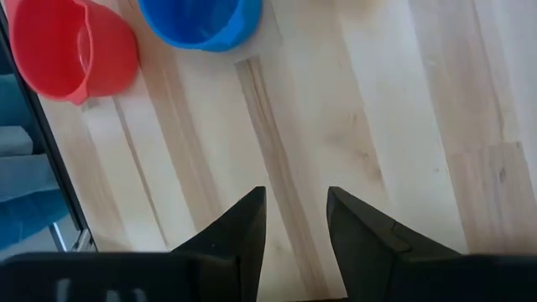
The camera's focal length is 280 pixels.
Reading this image like a line of Arabic text, which would you reach first, the blue cup near 210,25 or the red cup near 73,40?
The blue cup.
If you cut out the red cup near 73,40 and the blue cup near 210,25 and pasted them in a row reversing their left-to-right order, which would be leftmost, the red cup near 73,40 or the blue cup near 210,25?
The blue cup.
